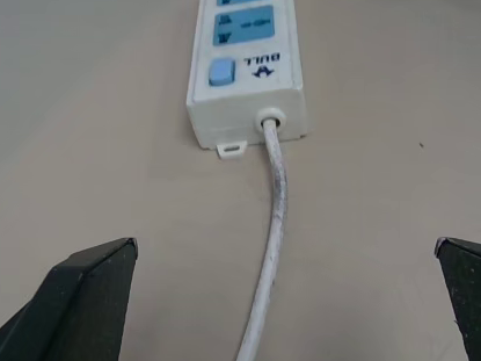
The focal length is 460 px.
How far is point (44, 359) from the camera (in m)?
0.061
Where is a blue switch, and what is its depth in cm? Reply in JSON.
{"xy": [223, 67], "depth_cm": 21.7}
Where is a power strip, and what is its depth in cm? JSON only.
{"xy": [246, 82], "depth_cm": 21.2}
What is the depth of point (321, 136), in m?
0.235
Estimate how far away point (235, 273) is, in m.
0.195
